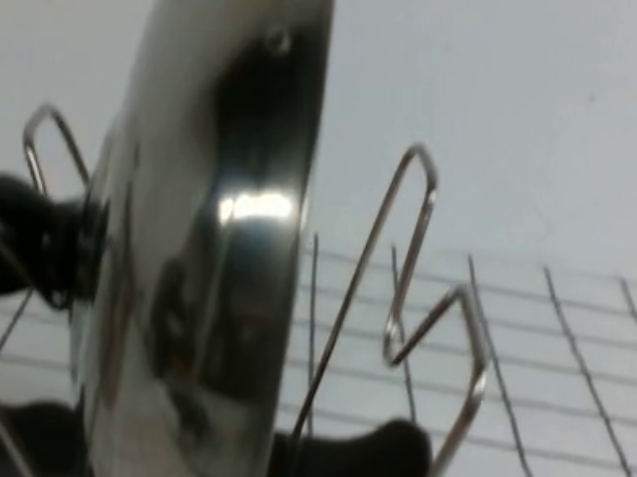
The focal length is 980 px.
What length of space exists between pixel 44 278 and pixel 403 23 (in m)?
0.322

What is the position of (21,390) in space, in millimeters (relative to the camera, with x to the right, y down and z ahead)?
(-127, 65, 412)

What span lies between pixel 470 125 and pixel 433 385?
156mm

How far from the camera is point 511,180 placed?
1.908 feet

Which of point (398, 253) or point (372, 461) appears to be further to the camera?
point (398, 253)

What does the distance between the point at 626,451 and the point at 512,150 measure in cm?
18.4

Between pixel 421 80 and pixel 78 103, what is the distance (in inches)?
7.39

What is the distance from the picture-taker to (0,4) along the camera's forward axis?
0.520m

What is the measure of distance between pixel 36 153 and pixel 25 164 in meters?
0.010

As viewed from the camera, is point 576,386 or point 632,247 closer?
point 576,386

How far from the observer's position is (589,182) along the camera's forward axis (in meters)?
0.584

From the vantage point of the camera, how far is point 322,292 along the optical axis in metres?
0.540

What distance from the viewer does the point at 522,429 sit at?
466 millimetres

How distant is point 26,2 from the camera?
0.520 metres

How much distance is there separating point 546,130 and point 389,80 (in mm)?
93

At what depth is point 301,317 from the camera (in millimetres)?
513

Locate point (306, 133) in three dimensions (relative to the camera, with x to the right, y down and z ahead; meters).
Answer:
(-0.002, -0.016, 0.154)

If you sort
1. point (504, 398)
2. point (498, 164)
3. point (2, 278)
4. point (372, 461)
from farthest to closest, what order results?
point (498, 164), point (504, 398), point (372, 461), point (2, 278)

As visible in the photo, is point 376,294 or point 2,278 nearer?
point 2,278

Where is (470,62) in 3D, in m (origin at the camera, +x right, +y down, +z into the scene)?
(0.079, -0.092, 0.538)

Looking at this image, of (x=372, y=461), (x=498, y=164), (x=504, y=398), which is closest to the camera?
(x=372, y=461)

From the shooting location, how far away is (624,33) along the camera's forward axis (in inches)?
20.92

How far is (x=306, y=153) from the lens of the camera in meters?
0.153
